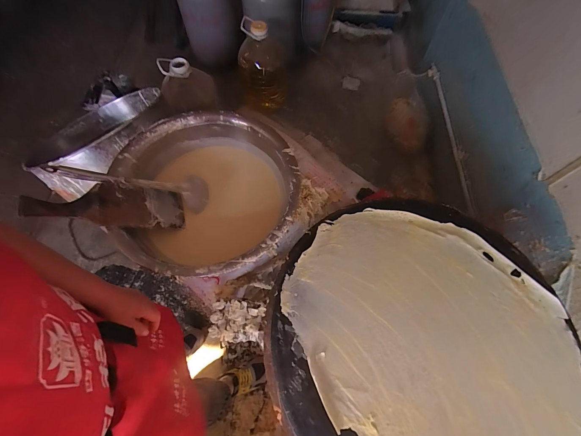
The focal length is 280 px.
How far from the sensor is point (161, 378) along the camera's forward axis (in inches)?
22.33

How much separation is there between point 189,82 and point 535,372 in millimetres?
1634

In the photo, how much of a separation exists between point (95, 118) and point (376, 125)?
1543 mm

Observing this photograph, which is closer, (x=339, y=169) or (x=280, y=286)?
(x=280, y=286)

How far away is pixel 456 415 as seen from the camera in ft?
1.616

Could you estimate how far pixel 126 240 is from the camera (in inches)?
24.50

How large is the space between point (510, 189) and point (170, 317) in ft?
3.987

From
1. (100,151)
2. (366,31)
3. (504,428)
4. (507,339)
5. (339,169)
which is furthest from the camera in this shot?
(366,31)

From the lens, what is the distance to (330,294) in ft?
1.925

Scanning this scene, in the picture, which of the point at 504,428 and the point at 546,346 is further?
the point at 546,346

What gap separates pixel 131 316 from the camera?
50.6cm

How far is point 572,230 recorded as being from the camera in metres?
0.774

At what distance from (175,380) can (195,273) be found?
0.241 m

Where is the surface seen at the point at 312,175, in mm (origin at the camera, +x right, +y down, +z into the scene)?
(70, -134, 875)

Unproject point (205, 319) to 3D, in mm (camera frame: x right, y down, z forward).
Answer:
(-385, 462, 1265)

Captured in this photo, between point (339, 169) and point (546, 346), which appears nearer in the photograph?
point (546, 346)

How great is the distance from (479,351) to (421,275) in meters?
0.167

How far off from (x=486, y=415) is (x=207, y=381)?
84.5cm

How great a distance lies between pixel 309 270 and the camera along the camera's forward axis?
61.4 cm

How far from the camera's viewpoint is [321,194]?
0.827 m

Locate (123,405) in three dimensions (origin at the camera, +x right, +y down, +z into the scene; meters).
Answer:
(-0.223, 0.251, 0.372)

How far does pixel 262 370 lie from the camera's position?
1157 mm

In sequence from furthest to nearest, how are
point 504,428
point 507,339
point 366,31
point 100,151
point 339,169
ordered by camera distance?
point 366,31
point 339,169
point 100,151
point 507,339
point 504,428
